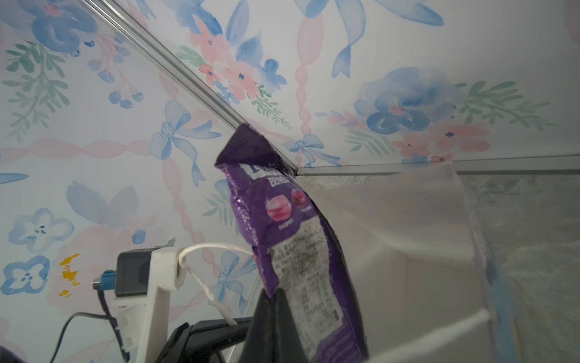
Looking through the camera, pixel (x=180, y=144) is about 51 centimeters away.
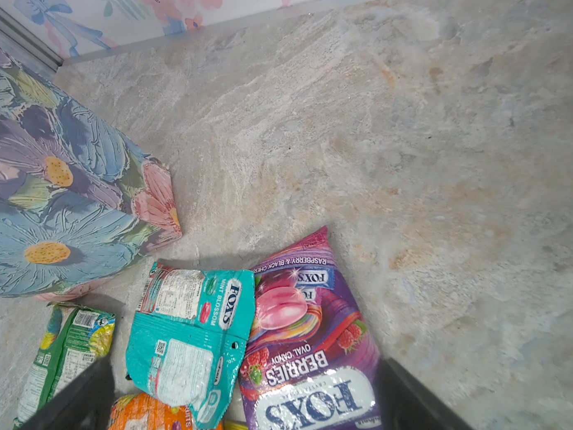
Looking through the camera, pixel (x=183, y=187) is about 36 centimeters away.
